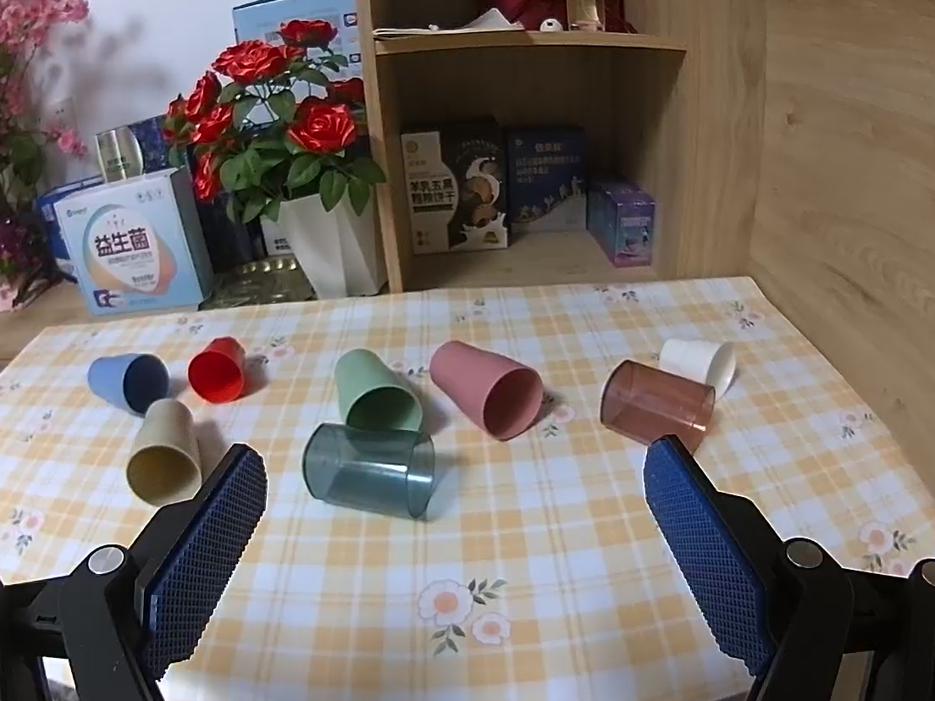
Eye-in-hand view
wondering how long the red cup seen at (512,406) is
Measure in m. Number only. 0.118
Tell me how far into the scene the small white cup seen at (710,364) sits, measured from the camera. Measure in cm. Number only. 46.3
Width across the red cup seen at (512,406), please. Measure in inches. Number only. 2.5
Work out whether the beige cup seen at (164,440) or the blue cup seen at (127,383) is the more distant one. blue cup
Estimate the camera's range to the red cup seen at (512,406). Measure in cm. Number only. 49.6
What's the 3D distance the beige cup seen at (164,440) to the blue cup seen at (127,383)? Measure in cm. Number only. 15.7
